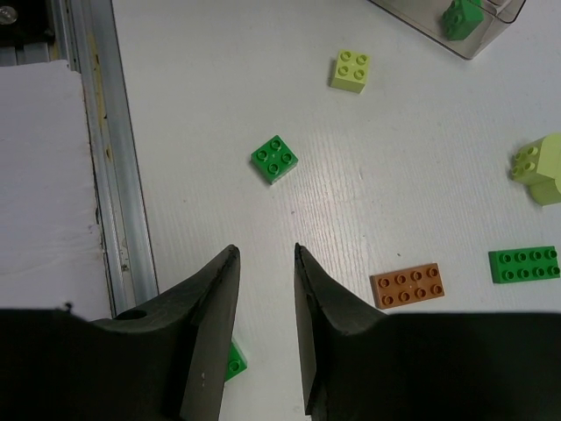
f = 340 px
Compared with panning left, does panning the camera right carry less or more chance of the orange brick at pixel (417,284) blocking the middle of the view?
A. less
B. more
B. more
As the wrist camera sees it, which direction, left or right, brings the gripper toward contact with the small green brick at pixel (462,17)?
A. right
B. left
A. right
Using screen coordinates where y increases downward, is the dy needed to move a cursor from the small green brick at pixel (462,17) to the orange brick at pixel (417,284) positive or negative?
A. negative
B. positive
B. positive
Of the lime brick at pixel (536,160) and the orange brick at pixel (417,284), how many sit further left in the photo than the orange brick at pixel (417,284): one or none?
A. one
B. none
B. none
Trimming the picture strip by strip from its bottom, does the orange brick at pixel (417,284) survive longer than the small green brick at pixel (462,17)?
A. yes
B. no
B. no
